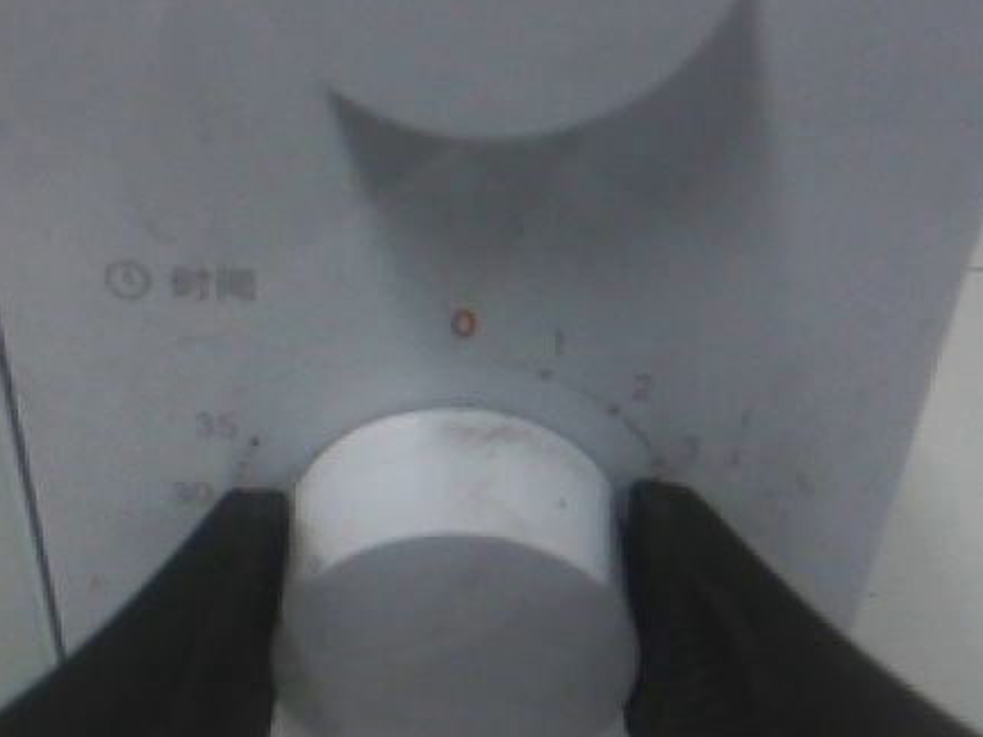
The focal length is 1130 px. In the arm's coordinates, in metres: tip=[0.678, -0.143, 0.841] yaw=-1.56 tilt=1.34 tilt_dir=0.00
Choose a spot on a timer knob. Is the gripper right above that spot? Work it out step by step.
Timer knob: pixel (451, 524)
Where the gripper would land: (452, 570)
Offset right in the image ≈ -0.002 m
Offset up in the image ≈ -0.010 m, after correcting for the viewing angle (in raw pixels, the point is above the landing spot)
Image right, in the arm's axes = (cos(yaw), sin(yaw)) = (cos(-1.56), sin(-1.56)) = (0.011, -1.000)
Image up, in the arm's axes = (-sin(yaw), cos(yaw)) = (1.000, 0.011)
Move = offset right * image right + offset up * image up = -0.002 * (0.011, -1.000) + (-0.010) * (1.000, 0.011) = (-0.010, 0.002) m
New position = tip + move = (0.678, -0.143) + (-0.010, 0.002) = (0.668, -0.141) m
Length of the move = sqrt((-0.010)^2 + 0.002^2) = 0.010 m
Lined up (within 0.02 m)? 0.010 < 0.02, so yes
